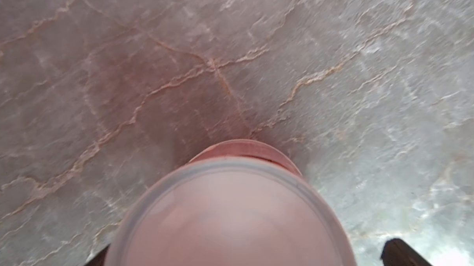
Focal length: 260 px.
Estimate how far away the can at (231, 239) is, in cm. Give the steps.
True size ≈ 6.9 cm
Endpoints: (114, 239), (348, 239)
Apparent size = 348 - 114 = 234 px
Distance from the camera = focal length * true size / apparent size = 260 * 6.9 / 234 = 7.7 cm
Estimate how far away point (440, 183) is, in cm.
13.9
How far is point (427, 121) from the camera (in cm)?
14.0
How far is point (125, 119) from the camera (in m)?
0.140
